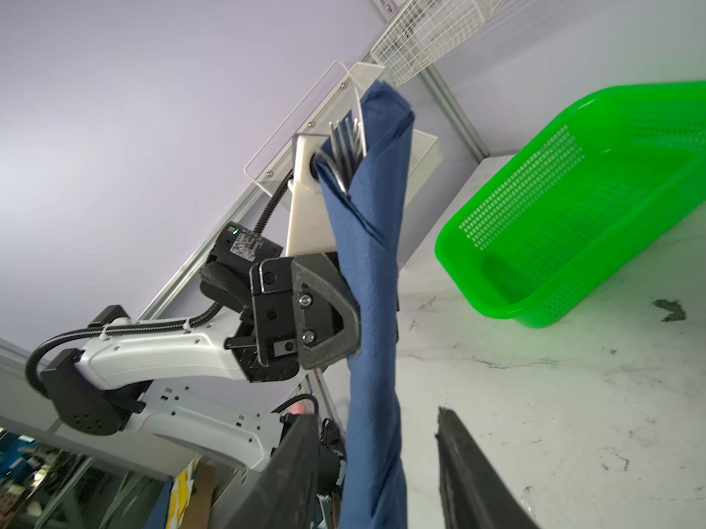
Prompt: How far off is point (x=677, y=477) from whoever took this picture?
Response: Approximately 9.6 in.

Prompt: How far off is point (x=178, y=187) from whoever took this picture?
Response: Approximately 25.1 in.

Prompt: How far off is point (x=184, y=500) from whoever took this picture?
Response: Approximately 30.1 in.

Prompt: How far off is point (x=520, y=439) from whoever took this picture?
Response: Approximately 13.9 in.

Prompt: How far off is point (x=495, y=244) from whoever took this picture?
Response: Approximately 22.0 in.

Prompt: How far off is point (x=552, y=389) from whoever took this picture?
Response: Approximately 14.0 in.

